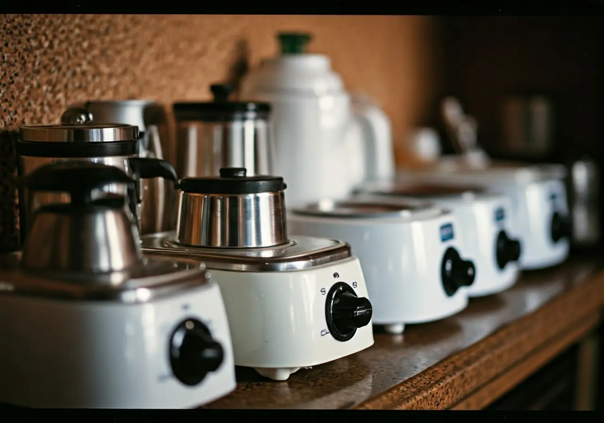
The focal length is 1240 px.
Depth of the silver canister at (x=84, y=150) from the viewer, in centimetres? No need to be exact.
Approx. 117 cm.
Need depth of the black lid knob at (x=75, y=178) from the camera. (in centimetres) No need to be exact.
Approx. 105 cm.
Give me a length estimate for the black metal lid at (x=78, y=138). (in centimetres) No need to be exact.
Approx. 11 cm.
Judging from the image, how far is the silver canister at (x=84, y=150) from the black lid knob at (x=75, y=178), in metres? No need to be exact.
Approx. 0.13 m.
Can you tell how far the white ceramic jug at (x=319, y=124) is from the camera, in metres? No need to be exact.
Approx. 1.57 m.
